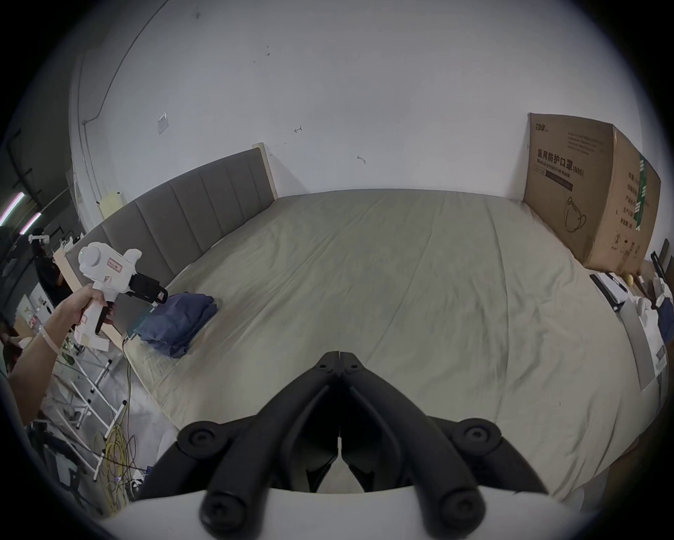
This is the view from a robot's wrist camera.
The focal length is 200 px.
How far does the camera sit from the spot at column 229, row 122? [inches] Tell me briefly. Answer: Its depth is about 37.6 in.
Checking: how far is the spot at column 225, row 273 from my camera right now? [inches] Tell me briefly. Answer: Around 22.5 in.
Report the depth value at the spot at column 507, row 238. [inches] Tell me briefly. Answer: I'd estimate 18.9 in.
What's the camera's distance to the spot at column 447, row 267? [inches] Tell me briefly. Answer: Roughly 16.9 in from the viewpoint.
